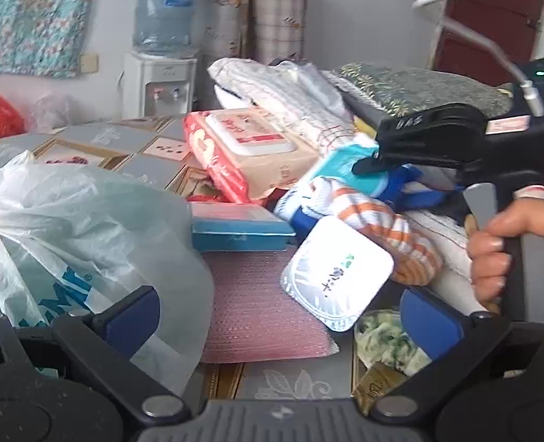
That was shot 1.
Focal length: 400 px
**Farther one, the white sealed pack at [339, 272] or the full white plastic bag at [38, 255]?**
white sealed pack

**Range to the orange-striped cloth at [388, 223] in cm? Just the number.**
28

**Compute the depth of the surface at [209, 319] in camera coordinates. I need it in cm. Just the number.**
24

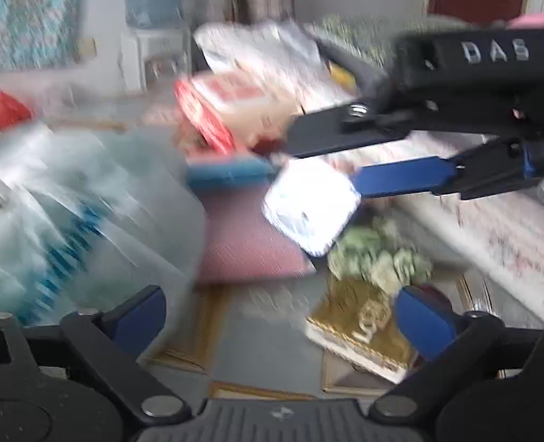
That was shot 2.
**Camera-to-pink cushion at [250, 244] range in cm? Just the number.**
31

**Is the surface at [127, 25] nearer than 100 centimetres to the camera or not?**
no

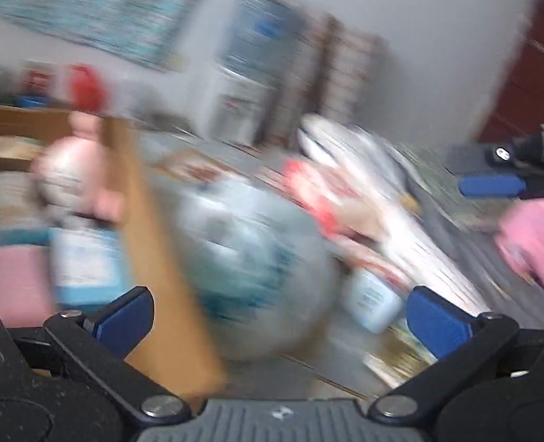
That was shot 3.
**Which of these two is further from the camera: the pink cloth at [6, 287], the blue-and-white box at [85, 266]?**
blue-and-white box

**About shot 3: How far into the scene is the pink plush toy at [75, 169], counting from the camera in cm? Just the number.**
39

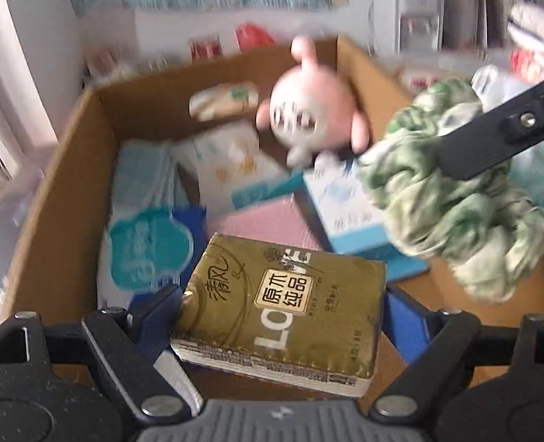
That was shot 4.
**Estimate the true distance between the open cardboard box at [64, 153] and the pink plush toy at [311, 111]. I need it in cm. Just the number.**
23

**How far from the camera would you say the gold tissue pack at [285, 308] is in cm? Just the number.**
13

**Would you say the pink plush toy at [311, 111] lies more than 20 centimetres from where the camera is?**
yes

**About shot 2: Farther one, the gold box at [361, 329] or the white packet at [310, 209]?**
white packet

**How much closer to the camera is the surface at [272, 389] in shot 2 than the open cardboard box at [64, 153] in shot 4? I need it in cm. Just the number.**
5

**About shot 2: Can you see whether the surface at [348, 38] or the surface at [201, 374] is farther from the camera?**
surface at [348, 38]

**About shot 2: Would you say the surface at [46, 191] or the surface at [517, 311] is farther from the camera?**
surface at [517, 311]

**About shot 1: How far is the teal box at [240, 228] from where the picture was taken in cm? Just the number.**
27

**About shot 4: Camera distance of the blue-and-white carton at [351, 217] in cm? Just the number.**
32

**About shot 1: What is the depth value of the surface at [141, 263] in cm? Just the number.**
20

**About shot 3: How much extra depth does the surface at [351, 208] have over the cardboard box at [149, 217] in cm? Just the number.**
31

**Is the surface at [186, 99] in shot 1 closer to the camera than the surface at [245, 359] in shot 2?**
no

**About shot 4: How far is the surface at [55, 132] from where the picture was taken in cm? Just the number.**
134

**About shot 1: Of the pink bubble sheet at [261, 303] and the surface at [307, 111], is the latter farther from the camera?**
yes

